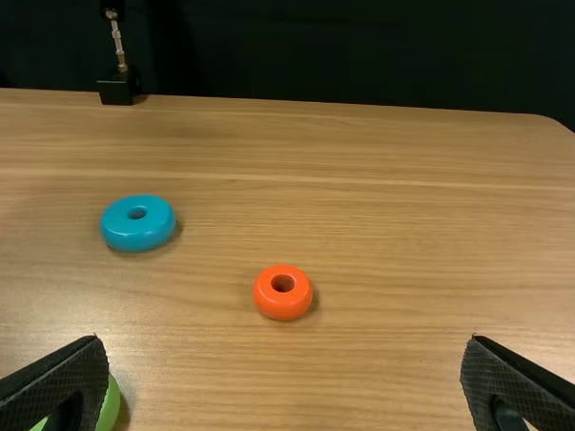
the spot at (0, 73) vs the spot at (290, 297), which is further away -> The spot at (0, 73).
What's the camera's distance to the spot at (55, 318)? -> Around 25.4 cm.
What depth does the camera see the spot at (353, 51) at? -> Around 66.4 cm.
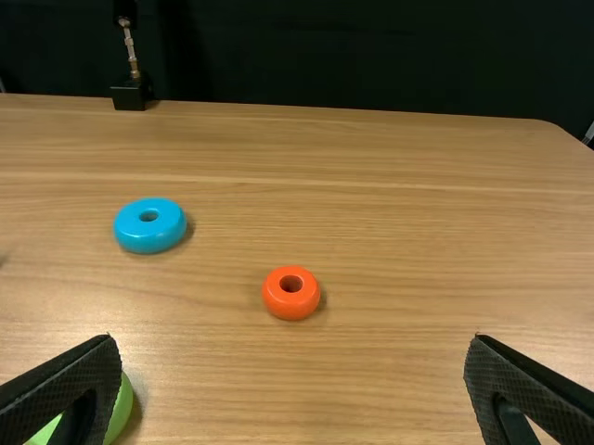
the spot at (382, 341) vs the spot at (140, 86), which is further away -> The spot at (140, 86).
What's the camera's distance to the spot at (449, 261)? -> Around 32.6 cm.
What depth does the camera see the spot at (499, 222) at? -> Around 37.5 cm.
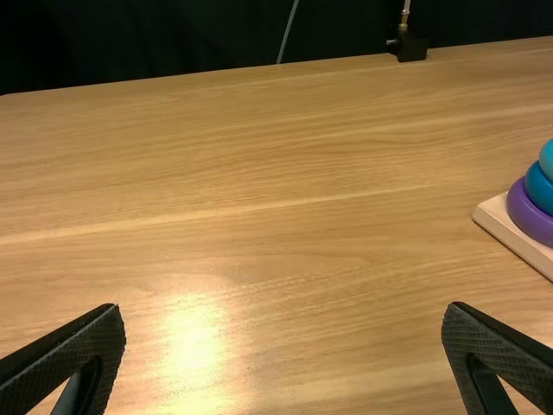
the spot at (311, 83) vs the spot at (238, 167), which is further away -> The spot at (311, 83).
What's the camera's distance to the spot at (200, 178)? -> Around 35.2 cm.
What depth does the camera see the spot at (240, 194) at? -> Around 32.9 cm.
